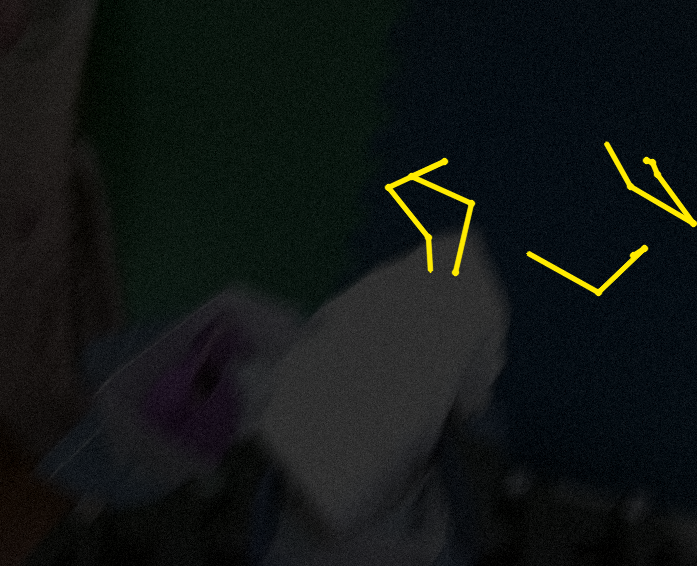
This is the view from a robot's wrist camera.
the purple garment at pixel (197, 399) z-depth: 12.8 inches
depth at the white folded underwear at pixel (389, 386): 3.7 inches
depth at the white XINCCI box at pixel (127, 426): 11.0 inches
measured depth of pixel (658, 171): 15.8 inches
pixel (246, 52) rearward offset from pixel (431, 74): 3.2 inches
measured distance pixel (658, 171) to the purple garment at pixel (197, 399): 22.7 inches
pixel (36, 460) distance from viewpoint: 26.6 inches
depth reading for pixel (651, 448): 21.3 inches
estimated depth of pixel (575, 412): 22.6 inches
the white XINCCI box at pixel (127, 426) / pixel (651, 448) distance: 30.6 inches
